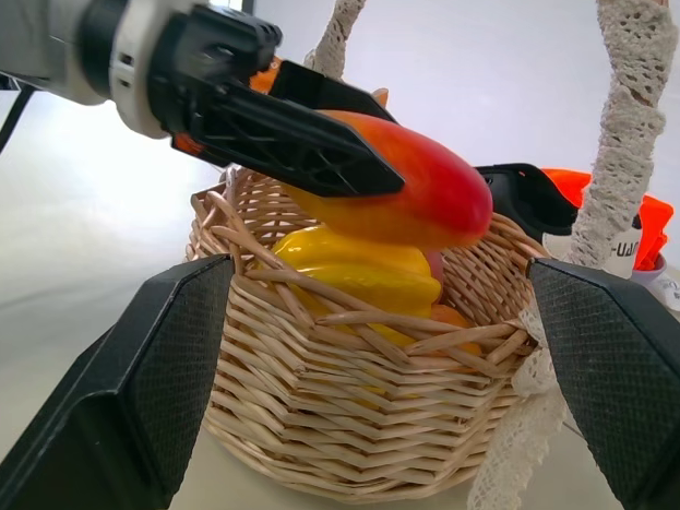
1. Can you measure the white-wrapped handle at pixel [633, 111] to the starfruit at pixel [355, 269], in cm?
12.3 centimetres
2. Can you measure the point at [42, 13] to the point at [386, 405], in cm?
18.6 centimetres
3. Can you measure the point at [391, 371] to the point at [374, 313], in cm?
2.5 centimetres
